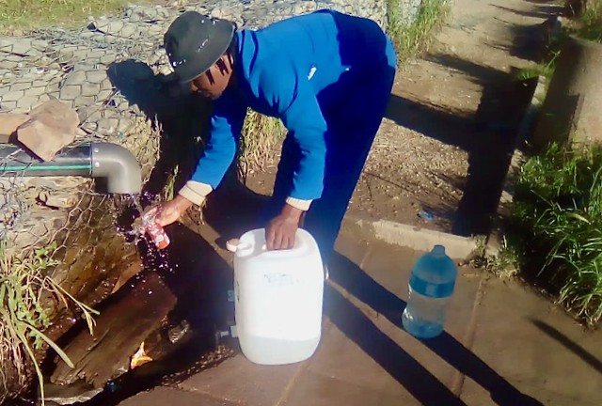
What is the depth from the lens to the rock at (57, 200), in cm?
331.2
